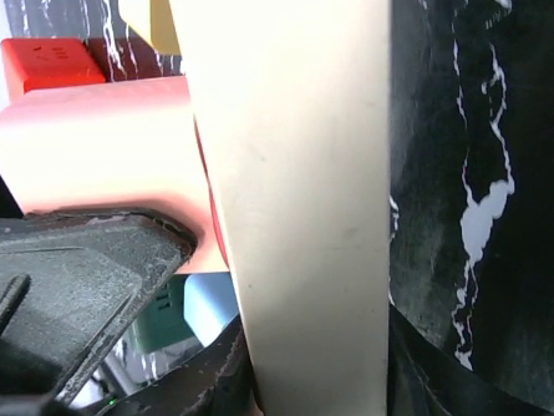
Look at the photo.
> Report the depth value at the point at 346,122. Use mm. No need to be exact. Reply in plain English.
74 mm from the camera.
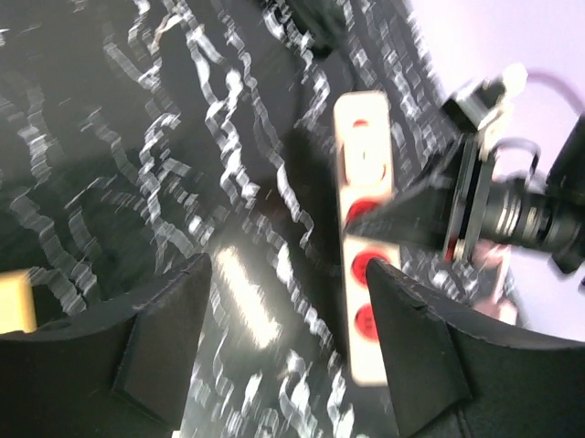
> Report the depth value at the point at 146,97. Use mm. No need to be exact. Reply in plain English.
258 mm from the camera.
